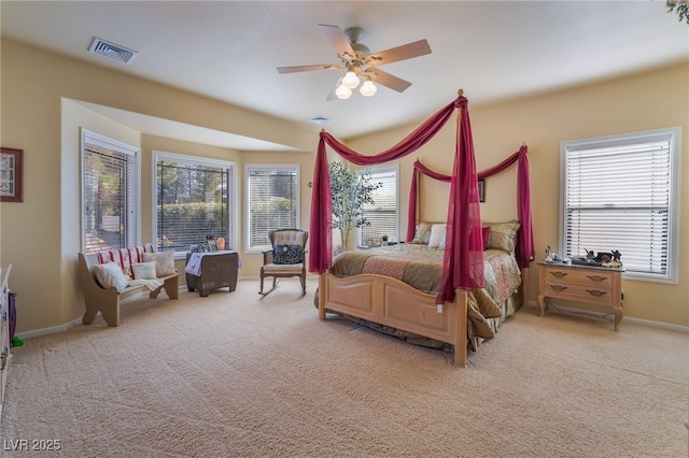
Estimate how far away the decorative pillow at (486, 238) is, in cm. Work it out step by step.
Endpoints: (486, 226), (486, 249)
Actual size ≈ 31.9 cm
Apparent size = 249 - 226 = 23 px
Focal length ≈ 300 px
Depth = focal length × actual size / apparent size = 300 × 31.9 / 23 = 416.1 cm
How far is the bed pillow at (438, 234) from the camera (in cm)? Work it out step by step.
Endpoints: (438, 223), (436, 248)
Actual size ≈ 35.7 cm
Apparent size = √((438 - 436)² + (248 - 223)²) = 25 px
Depth = focal length × actual size / apparent size = 300 × 35.7 / 25 = 428.4 cm
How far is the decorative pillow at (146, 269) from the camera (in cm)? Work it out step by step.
Endpoints: (132, 270), (156, 270)
Actual size ≈ 32.0 cm
Apparent size = 156 - 132 = 24 px
Depth = focal length × actual size / apparent size = 300 × 32.0 / 24 = 400.0 cm
